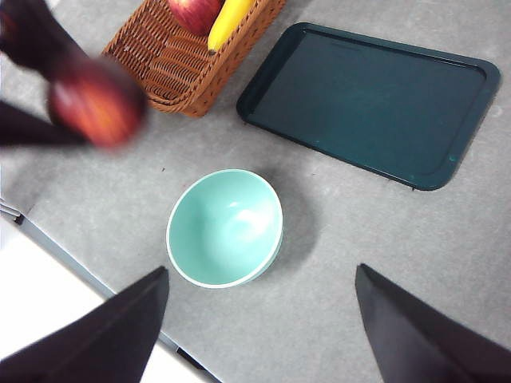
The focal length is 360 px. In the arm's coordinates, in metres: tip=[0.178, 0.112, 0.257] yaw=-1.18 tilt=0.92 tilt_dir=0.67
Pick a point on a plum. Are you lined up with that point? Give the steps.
Plum: at (97, 100)
Going straight down, the gripper lands at: (351, 346)
Error right in the picture ~ -0.088 m
Error up in the picture ~ 0.096 m
Picture right, in the arm's axes = (cos(yaw), sin(yaw)) = (cos(-1.18), sin(-1.18)) = (0.381, -0.925)
Picture up, in the arm's axes = (-sin(yaw), cos(yaw)) = (0.925, 0.381)
Move = error right * picture right + error up * picture up = -0.088 * (0.381, -0.925) + 0.096 * (0.925, 0.381) = (0.055, 0.118) m
Goal = tip + move = (0.178, 0.112) + (0.055, 0.118) = (0.233, 0.230) m
Distance to move = sqrt(0.055**2 + 0.118**2) = 0.130 m
Lined up (within 0.02 m)? 0.130 >= 0.02, so no
